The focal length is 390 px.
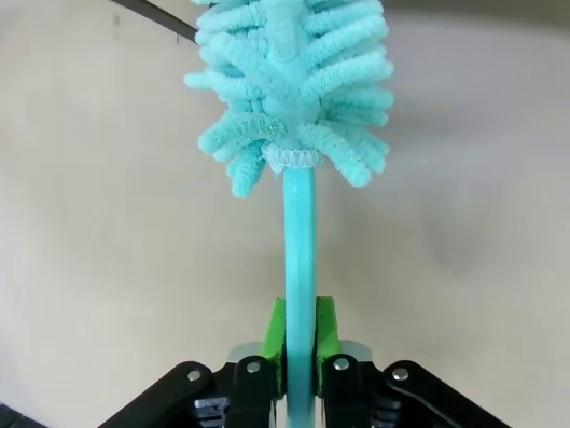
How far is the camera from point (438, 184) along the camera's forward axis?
230 millimetres

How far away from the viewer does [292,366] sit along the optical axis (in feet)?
0.39

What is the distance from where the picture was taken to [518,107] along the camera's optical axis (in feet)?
0.69

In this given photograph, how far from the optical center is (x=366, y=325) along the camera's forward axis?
0.842 ft

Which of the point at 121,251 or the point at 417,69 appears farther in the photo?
the point at 121,251

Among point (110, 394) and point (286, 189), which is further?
point (110, 394)

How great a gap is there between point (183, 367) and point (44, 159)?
10.95 inches

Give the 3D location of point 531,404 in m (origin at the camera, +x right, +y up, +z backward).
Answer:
(0.197, -0.152, -0.239)

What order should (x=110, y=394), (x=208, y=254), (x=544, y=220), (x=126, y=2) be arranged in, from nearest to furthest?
(x=126, y=2), (x=544, y=220), (x=208, y=254), (x=110, y=394)

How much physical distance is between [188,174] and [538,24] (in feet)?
0.86

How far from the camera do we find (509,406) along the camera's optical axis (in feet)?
0.80

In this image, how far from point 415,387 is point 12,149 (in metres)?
0.38

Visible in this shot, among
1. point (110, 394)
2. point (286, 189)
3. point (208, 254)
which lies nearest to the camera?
point (286, 189)

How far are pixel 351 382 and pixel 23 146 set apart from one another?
0.35m

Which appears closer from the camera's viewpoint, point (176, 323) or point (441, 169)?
point (441, 169)

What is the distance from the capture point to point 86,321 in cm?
31.5

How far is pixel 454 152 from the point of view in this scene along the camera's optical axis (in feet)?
0.74

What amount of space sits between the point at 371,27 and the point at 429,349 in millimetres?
227

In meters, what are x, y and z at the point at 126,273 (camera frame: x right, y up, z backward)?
(-0.127, -0.048, -0.293)

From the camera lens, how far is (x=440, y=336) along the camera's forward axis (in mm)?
247

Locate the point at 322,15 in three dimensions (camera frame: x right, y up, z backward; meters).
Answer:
(0.010, 0.054, -0.096)

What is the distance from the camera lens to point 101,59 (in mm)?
265

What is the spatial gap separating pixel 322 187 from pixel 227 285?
98mm
